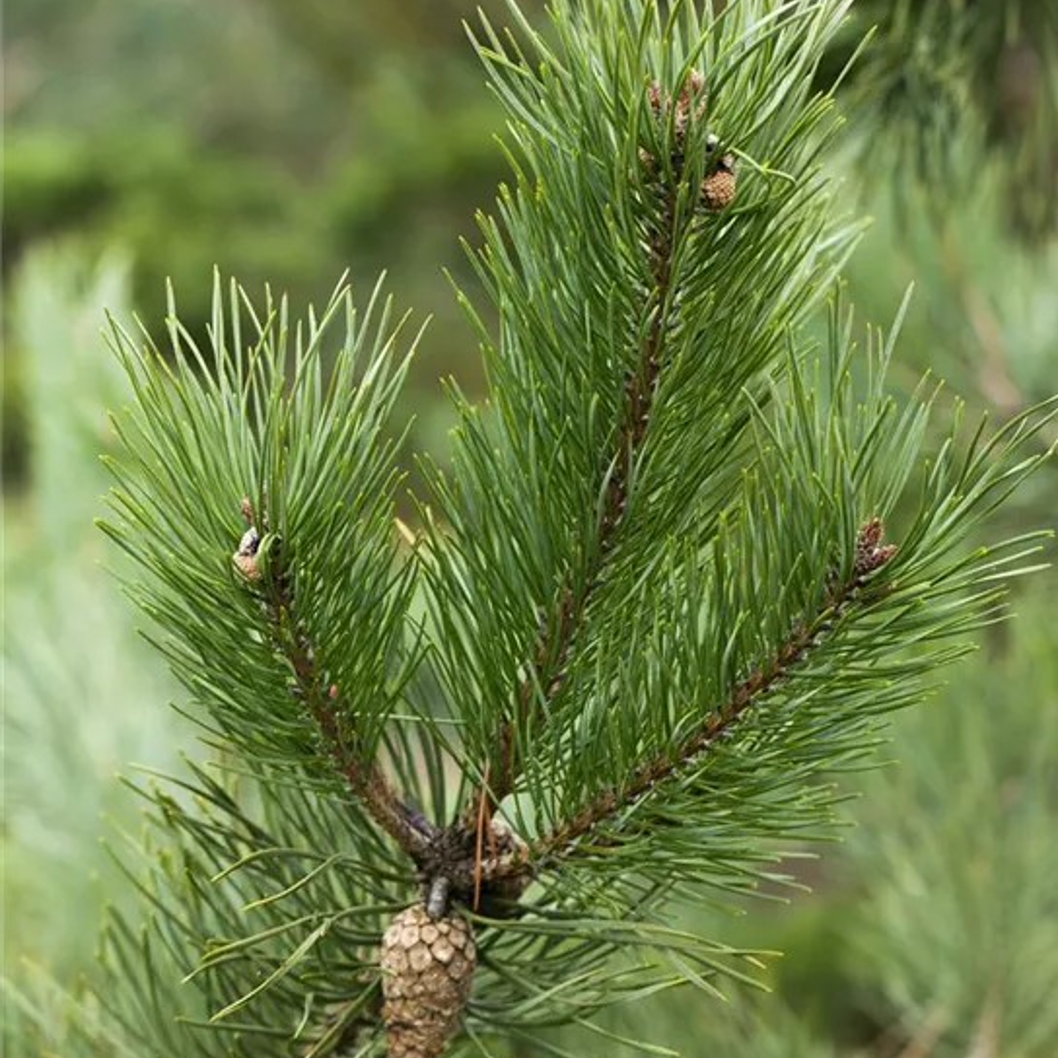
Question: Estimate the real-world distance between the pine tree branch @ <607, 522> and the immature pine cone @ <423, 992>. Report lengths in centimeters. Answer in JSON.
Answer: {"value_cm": 11.5}

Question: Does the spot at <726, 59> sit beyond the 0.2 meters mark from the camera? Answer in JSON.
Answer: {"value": true}

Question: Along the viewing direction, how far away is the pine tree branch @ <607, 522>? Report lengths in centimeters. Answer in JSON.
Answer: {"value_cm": 49.3}

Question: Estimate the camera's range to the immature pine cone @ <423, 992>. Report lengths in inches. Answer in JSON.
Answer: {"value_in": 19.8}

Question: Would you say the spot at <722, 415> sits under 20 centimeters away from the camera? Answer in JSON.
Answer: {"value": false}

